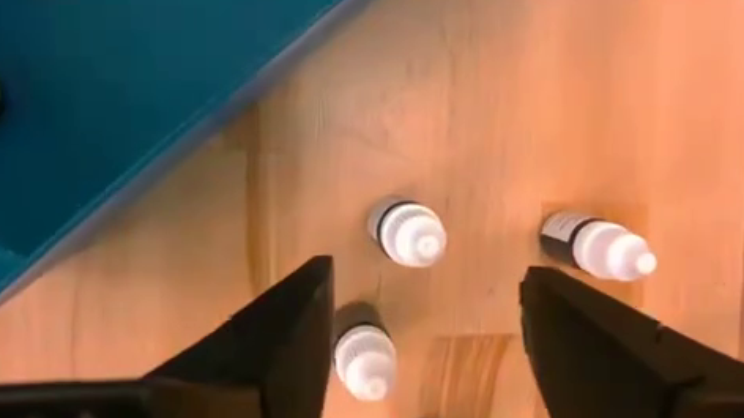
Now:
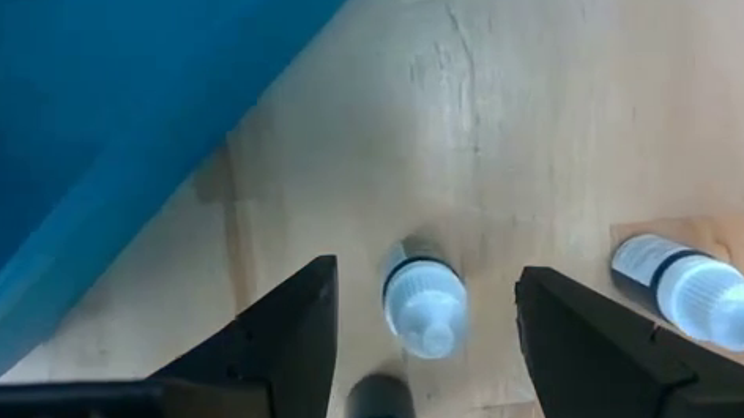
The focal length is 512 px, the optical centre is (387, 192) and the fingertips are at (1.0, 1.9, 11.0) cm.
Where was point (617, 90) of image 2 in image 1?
[555, 101]
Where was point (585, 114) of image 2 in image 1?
[532, 115]
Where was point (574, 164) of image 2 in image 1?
[520, 153]
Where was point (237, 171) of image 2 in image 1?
[262, 129]
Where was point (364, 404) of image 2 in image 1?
[350, 317]
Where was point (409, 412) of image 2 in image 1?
[383, 327]
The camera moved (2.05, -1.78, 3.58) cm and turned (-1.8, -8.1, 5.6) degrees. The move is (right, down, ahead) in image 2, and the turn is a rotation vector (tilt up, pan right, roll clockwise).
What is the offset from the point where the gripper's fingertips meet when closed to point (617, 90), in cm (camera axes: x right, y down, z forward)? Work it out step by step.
In image 1: (555, 101)
Lens distortion: small
With the camera's turn undone = (555, 101) rotated by (1.8, 8.1, -5.6) degrees = (630, 58)
Shift in y = 58 - 90 = -32 px
Pixels from centre = 58 - 192 = -134 px
Depth = (focal length * move down - pixels from centre * move ahead) / shift = (512 * (-1.78) - (-134) * 3.58) / (-32) = (-911.36 - (-479.72)) / (-32) = -431.64 / (-32) = 13.5 cm
Right of the camera = (x - centre x) * depth / focal length = (617 - 387) * 13.5 / 512 = 6.1 cm
Down from the camera = (y - centre y) * depth / focal length = (90 - 192) * 13.5 / 512 = -2.7 cm
From the fingertips = (right, down, depth) - fingertips = (6.1, -2.7, 13.5) - (1.0, 1.9, 11.0) = (5.1, -4.6, 2.5) cm
Between the fingers? no
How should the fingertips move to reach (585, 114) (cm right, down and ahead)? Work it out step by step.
In image 1: (532, 115)
Lens distortion: small
With the camera's turn undone = (532, 115) rotated by (1.8, 8.1, -5.6) degrees = (605, 76)
Shift in y = 76 - 114 = -38 px
Pixels from centre = 76 - 192 = -116 px
Depth = (focal length * move down - pixels from centre * move ahead) / shift = (512 * (-1.78) - (-116) * 3.58) / (-38) = (-911.36 - (-415.28)) / (-38) = -496.08 / (-38) = 13.1 cm
Right of the camera = (x - centre x) * depth / focal length = (585 - 387) * 13.1 / 512 = 5.1 cm
Down from the camera = (y - centre y) * depth / focal length = (114 - 192) * 13.1 / 512 = -2.0 cm
From the fingertips = (right, down, depth) - fingertips = (5.1, -2.0, 13.1) - (1.0, 1.9, 11.0) = (4.1, -3.9, 2.1) cm
Between the fingers? no
